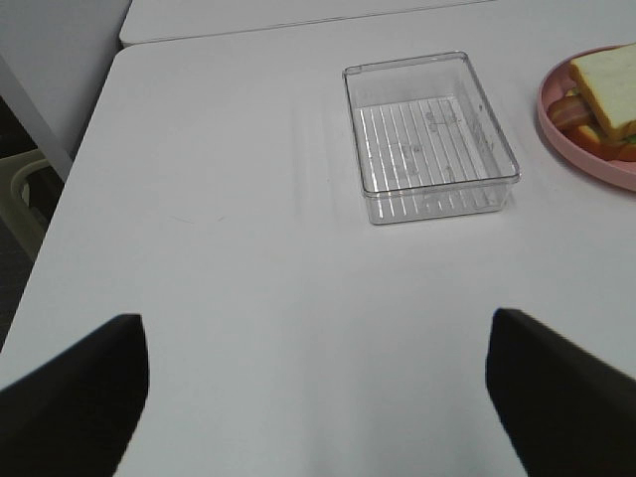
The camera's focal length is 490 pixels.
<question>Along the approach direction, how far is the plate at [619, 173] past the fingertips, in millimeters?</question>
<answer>~307 millimeters</answer>
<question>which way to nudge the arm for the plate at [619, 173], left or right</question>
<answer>Right</answer>
